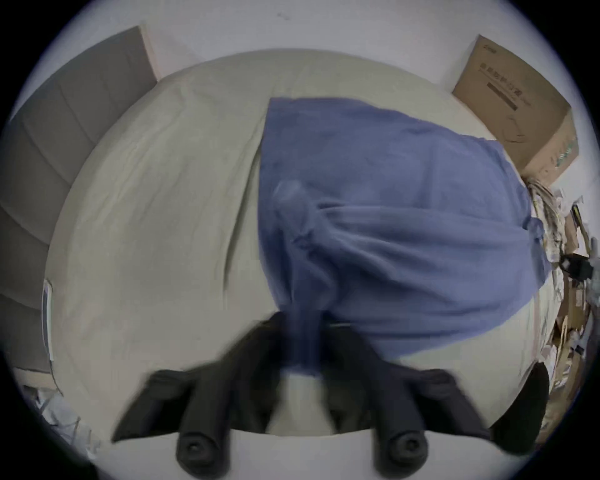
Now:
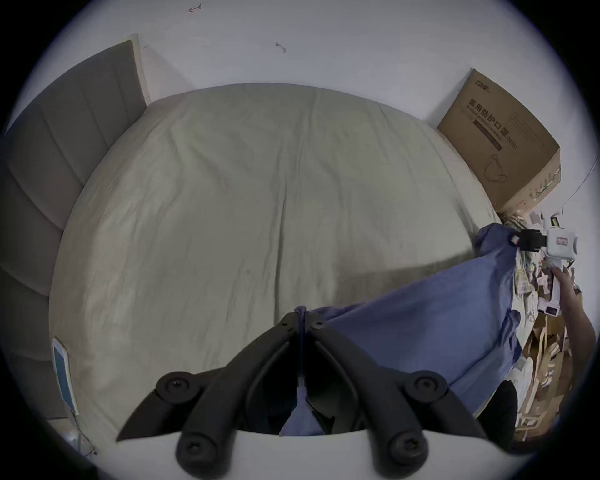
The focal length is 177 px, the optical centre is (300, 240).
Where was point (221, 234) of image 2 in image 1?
[206, 135]
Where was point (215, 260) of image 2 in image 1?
[194, 154]
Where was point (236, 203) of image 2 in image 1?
[227, 114]
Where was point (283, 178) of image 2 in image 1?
[277, 96]
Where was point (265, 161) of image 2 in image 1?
[261, 88]
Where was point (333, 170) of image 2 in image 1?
[330, 92]
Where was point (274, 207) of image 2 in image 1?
[263, 112]
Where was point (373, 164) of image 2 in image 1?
[375, 94]
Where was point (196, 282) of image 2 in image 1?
[171, 175]
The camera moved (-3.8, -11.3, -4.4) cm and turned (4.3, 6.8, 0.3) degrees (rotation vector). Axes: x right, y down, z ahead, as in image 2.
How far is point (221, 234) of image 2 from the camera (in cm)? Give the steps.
Same point in image 1: (206, 135)
Lens distortion: too large to triangulate
Depth by eye ≈ 22.1 cm
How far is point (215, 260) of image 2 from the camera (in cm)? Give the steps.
Same point in image 1: (194, 154)
Lens distortion: too large to triangulate
Depth by eye ≈ 20.5 cm
